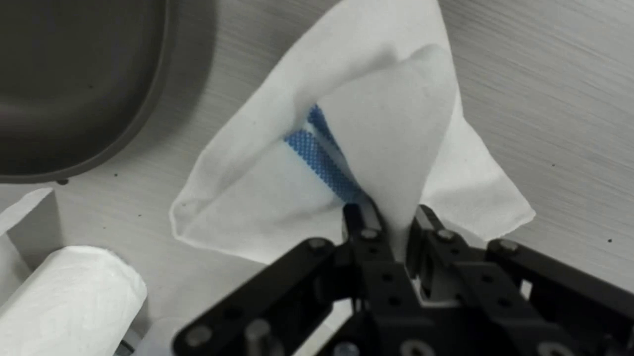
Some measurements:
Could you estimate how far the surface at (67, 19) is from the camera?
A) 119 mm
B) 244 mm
B)

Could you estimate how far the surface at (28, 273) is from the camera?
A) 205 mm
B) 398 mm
B)

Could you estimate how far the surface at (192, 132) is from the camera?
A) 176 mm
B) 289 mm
B)

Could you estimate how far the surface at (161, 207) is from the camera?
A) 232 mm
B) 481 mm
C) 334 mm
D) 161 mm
C)

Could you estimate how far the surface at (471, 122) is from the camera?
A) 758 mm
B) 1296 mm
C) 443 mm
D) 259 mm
D)

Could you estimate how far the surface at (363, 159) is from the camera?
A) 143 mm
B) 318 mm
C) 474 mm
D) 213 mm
A)

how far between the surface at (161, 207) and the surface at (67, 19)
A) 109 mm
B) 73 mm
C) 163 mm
C)

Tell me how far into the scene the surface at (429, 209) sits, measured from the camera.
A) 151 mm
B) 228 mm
A)

